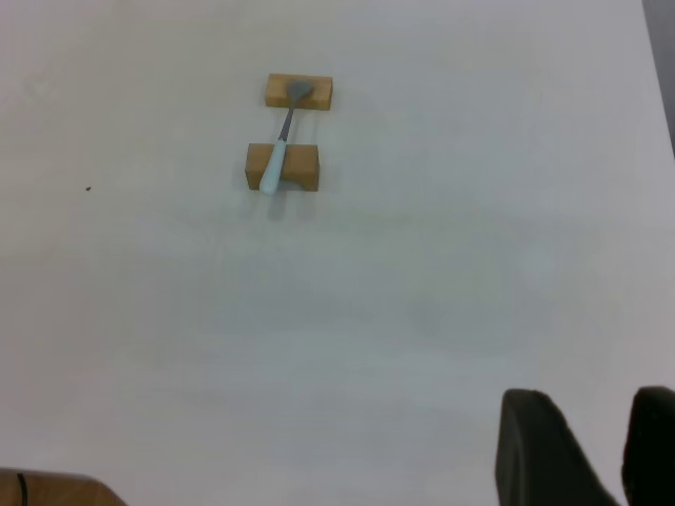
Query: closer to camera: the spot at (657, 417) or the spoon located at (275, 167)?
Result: spot at (657, 417)
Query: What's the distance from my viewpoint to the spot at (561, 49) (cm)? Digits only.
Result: 64.1
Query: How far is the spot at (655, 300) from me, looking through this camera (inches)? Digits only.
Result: 20.0
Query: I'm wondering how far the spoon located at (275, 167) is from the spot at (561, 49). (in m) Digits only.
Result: 0.321
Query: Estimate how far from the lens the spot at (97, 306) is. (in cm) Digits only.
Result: 51.1
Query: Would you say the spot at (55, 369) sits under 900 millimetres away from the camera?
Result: yep
